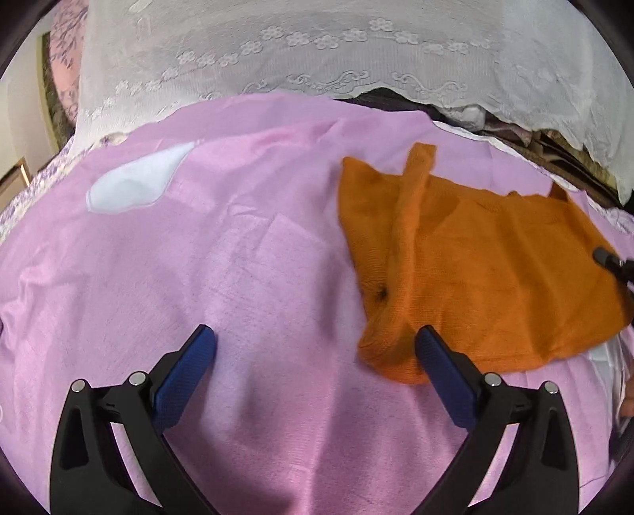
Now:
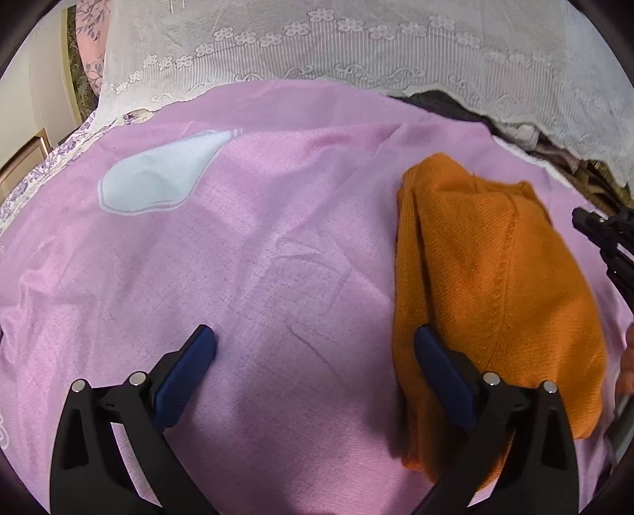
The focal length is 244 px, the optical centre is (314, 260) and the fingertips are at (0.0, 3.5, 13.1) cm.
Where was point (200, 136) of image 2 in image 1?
[169, 148]
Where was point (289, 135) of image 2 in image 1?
[241, 139]
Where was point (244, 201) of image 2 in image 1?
[205, 190]
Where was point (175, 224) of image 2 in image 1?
[152, 214]
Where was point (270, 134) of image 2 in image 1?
[227, 139]
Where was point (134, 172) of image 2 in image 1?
[116, 182]
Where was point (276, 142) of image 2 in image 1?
[231, 146]
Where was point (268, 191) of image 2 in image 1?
[224, 181]
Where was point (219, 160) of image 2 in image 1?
[186, 164]
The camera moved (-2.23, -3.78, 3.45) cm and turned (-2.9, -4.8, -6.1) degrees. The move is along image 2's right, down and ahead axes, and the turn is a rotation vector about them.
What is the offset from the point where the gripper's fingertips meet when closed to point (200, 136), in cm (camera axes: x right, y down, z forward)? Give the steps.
Same point in image 1: (169, 148)
Lens distortion: too large to triangulate
Estimated depth: about 20.4 cm
Right of the camera: about -11.5 cm
Down from the camera: about -12.5 cm
Offset = (right, down, depth) - fingertips = (-11.5, -12.5, 20.4) - (0.0, 3.5, 13.1) = (-11.5, -16.0, 7.3) cm
Between the fingers? no
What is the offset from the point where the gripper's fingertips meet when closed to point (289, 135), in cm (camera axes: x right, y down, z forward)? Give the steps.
Same point in image 1: (241, 139)
Lens distortion: too large to triangulate
Estimated depth: about 18.9 cm
Right of the camera: about -2.1 cm
Down from the camera: about -10.7 cm
Offset = (right, down, depth) - fingertips = (-2.1, -10.7, 18.9) - (0.0, 3.5, 13.1) = (-2.1, -14.2, 5.8) cm
Between the fingers? no
